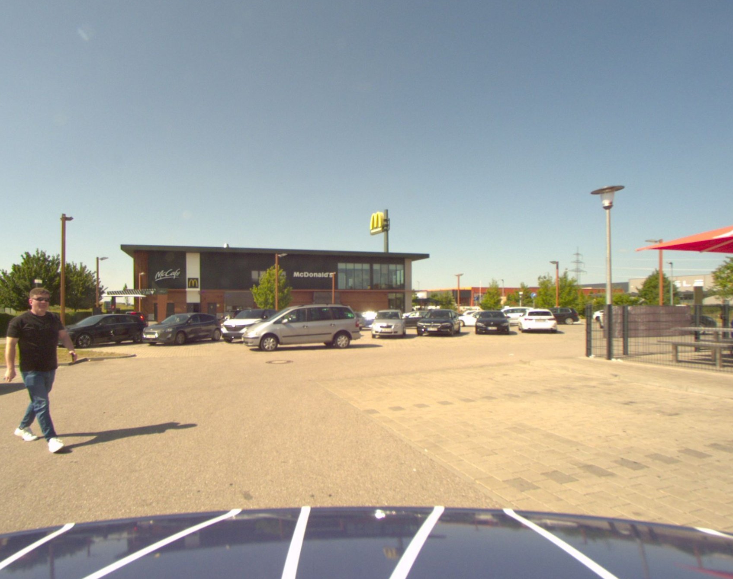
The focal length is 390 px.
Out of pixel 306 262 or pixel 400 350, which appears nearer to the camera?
pixel 400 350

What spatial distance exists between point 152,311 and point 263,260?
15.4 metres

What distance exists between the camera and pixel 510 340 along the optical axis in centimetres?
2006

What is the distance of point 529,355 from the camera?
13324mm

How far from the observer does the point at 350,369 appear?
33.2 ft

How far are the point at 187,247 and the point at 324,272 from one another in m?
18.3

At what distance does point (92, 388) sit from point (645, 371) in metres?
11.7

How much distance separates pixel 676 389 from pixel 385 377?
4.88 metres

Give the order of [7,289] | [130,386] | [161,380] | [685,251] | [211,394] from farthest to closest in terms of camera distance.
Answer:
[7,289] → [685,251] → [161,380] → [130,386] → [211,394]

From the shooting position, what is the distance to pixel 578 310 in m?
57.2

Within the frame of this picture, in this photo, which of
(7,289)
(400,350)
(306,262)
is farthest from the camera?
(306,262)

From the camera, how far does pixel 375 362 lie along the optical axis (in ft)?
37.9

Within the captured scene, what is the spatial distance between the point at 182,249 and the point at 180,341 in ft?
108

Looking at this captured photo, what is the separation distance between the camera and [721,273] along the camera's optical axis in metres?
31.3

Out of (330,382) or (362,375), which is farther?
(362,375)

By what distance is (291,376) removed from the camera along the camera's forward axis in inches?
356

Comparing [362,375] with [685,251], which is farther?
[685,251]

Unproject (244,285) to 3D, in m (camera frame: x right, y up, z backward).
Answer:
(-16.33, 0.57, -49.79)

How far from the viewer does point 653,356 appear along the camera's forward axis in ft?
42.6

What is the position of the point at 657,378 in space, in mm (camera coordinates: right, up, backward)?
(5290, -1681, -8201)

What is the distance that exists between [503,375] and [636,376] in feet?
7.49

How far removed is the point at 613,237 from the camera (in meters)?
10.3

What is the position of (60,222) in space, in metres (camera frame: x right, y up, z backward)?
(-14.03, 3.09, -16.21)
